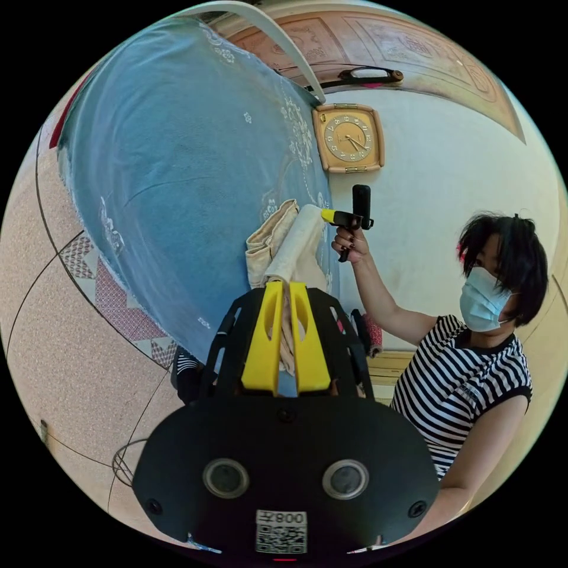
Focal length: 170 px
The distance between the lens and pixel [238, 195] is 6 in.
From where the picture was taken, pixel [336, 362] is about 3 in away.
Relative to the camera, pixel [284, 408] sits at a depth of 2 in.
